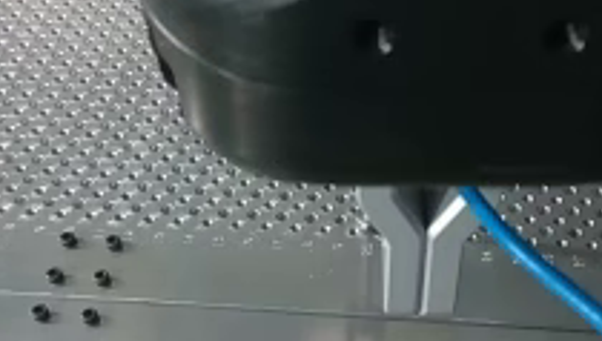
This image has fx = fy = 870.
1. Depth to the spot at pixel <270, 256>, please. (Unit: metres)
0.573 metres
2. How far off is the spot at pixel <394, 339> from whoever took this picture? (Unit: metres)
0.522 metres
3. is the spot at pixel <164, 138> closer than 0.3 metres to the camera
no
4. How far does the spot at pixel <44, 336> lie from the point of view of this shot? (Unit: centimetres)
53.2 centimetres
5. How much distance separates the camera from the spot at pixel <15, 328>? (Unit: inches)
21.2 inches
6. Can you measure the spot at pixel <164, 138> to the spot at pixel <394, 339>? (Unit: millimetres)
243 millimetres
